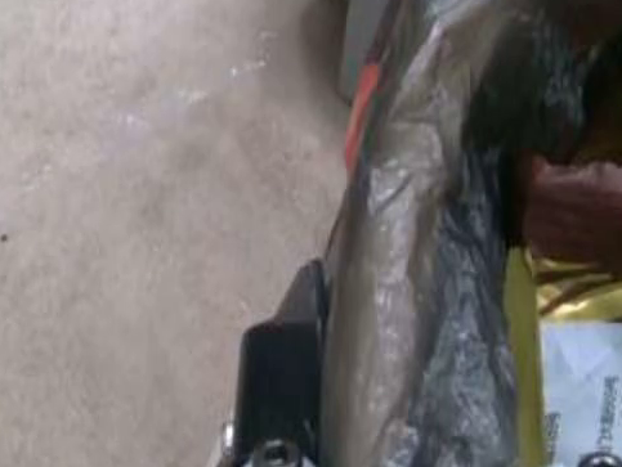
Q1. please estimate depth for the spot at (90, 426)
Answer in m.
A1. Roughly 0.475 m.

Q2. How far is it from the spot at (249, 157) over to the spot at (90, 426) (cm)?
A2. Roughly 29.4 cm.

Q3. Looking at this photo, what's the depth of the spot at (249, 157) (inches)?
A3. Roughly 27.1 in.

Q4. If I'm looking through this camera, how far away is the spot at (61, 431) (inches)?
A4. Roughly 18.4 in.

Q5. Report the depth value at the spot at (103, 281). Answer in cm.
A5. Roughly 55.4 cm.

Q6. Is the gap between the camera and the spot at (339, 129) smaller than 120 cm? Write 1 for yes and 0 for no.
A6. 1

